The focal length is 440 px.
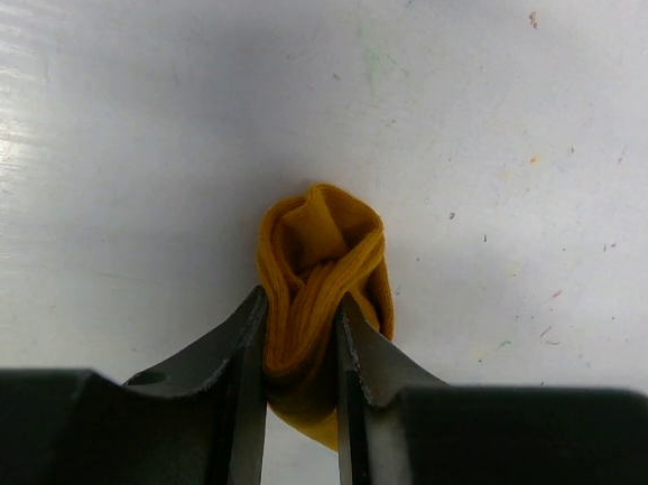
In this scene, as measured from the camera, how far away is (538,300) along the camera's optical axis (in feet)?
0.774

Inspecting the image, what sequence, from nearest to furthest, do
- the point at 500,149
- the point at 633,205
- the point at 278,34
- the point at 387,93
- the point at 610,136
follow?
the point at 278,34 < the point at 387,93 < the point at 500,149 < the point at 610,136 < the point at 633,205

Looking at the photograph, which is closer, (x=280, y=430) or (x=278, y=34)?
(x=278, y=34)

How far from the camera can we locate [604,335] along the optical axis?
28.6 cm

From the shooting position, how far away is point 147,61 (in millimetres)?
113

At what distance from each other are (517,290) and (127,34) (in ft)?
0.664

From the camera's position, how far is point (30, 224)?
120 millimetres

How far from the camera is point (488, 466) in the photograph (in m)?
0.030

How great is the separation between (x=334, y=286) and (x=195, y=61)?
7.5 cm

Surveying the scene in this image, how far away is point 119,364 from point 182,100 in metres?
0.093

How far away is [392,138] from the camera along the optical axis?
15.3 cm

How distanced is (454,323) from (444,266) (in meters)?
0.038

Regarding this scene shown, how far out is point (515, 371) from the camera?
0.262m

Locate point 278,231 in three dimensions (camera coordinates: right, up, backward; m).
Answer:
(-0.015, 0.004, -0.142)

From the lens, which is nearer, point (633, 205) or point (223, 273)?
point (223, 273)

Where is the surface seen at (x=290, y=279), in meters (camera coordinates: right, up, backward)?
(-0.010, -0.012, -0.138)

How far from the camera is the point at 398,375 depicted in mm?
76

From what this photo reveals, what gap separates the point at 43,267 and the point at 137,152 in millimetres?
44

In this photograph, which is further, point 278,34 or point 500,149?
point 500,149

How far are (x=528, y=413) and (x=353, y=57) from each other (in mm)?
123

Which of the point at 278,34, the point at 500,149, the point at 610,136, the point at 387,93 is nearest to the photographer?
the point at 278,34

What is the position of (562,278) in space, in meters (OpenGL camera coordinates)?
(0.128, -0.019, -0.235)

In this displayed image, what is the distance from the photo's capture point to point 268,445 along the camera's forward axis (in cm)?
20.3
